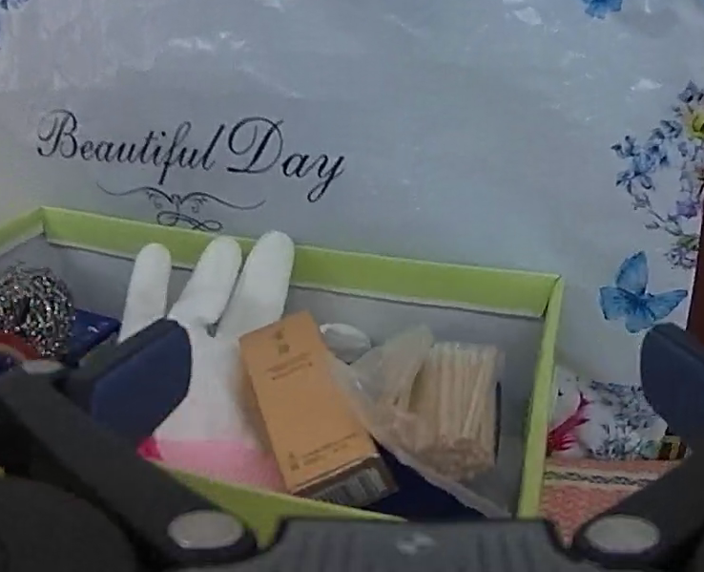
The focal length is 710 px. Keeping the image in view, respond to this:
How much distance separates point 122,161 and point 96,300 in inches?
3.17

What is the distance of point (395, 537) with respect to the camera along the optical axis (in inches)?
2.44

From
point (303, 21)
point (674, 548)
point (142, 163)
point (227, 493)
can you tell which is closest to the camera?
point (674, 548)

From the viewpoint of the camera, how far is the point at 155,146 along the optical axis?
327 mm

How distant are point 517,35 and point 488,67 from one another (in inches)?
0.68

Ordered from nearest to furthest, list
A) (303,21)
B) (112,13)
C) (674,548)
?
(674,548) → (303,21) → (112,13)

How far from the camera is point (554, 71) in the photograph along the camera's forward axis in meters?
0.260

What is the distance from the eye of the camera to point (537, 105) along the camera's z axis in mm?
267

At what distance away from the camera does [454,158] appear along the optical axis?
28.6 cm

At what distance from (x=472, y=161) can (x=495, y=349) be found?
81mm

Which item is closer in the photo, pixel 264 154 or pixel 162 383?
pixel 162 383

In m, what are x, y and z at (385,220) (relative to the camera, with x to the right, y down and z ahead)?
(0.015, -0.028, 0.306)

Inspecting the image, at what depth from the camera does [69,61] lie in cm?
32.3

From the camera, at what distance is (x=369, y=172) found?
29.9cm

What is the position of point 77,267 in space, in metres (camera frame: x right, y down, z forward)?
(-0.149, -0.006, 0.367)

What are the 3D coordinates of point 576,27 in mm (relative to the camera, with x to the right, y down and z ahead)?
(87, -98, 251)

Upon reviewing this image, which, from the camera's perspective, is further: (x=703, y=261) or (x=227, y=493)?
(x=703, y=261)

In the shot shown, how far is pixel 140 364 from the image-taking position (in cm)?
11.4

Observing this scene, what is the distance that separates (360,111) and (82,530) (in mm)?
251

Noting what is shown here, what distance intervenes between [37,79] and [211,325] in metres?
0.166

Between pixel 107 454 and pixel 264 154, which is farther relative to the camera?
pixel 264 154

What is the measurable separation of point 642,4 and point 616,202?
0.266 feet

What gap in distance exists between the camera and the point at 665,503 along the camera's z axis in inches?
2.51
